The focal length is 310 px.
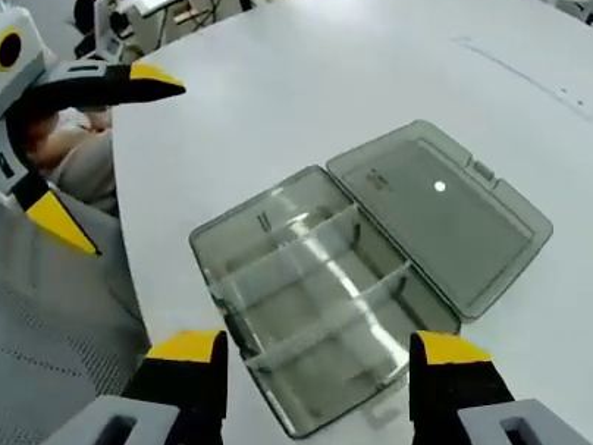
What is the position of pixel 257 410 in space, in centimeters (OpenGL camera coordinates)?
(-2.9, -13.0, -18.6)

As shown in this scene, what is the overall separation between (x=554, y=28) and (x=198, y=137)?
802 millimetres

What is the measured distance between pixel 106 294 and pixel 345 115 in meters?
0.316

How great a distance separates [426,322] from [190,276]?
192 mm

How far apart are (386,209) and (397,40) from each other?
36.9cm

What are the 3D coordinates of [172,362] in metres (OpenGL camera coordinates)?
(-0.038, -0.043, -0.083)

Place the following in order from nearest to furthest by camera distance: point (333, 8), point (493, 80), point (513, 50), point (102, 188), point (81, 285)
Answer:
1. point (81, 285)
2. point (493, 80)
3. point (513, 50)
4. point (333, 8)
5. point (102, 188)

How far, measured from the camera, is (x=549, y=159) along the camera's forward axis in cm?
24.8

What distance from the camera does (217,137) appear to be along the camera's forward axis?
35.4cm

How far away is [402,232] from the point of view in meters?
0.208

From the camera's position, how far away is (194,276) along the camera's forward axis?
0.837ft

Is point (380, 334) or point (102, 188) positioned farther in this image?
point (102, 188)

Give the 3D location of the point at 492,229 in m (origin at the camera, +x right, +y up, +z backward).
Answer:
(0.144, -0.008, -0.197)

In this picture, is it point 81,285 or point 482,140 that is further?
point 482,140

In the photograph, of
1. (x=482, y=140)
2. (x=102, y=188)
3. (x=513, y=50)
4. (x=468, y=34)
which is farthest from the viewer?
(x=102, y=188)

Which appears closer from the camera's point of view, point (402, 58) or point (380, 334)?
point (380, 334)

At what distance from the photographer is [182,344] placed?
93mm

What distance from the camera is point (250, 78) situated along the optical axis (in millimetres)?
424

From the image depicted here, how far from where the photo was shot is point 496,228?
0.644 feet

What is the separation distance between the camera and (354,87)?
366 mm

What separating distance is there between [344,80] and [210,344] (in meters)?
0.376

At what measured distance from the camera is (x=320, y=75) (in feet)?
1.295

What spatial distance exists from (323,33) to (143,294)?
50.1 cm
